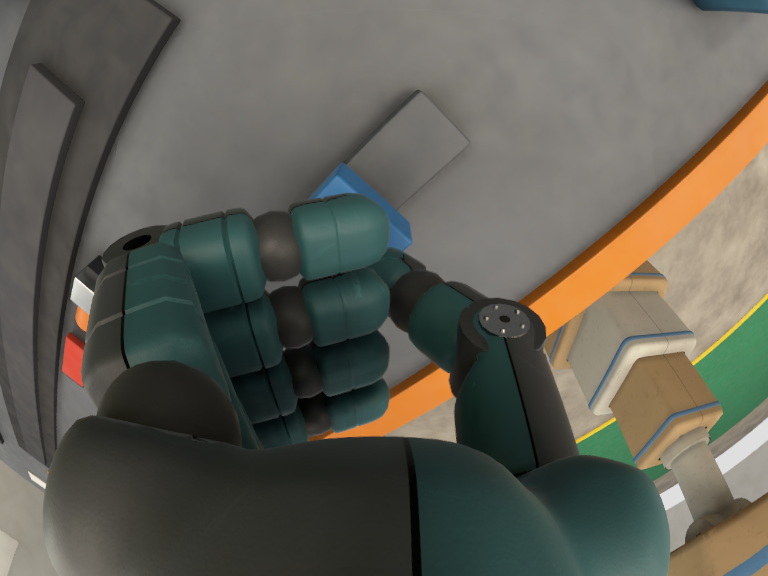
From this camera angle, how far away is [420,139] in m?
0.221

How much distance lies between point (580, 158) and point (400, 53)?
16.3 cm

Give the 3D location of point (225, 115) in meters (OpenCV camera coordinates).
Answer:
(-0.120, -0.131, 0.230)

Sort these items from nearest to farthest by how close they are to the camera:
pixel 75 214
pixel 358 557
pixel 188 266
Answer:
pixel 358 557 < pixel 188 266 < pixel 75 214

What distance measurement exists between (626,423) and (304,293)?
88.0cm

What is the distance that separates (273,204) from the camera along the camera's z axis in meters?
0.273

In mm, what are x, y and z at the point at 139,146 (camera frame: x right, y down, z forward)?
(-208, -120, 237)

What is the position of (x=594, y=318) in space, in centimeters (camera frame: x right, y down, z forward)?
(54.1, 7.8, 80.5)

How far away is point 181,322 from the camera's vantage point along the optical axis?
0.058 meters

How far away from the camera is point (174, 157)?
245mm

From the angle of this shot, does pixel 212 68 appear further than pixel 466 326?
Yes

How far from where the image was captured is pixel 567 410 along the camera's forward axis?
1891 mm

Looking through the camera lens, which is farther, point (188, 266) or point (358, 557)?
point (188, 266)

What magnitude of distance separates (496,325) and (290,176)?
0.681 feet

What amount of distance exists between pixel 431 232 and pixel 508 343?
0.627 ft

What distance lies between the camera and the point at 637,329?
27.06 inches

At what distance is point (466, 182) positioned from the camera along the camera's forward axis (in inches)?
10.33

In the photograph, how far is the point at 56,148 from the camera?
0.200 meters

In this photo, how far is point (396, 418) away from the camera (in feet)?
1.335

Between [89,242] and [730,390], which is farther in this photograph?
[730,390]

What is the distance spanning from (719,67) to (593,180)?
193 mm

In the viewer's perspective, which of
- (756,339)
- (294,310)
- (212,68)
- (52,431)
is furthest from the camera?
(756,339)

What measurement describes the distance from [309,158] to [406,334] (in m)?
0.190
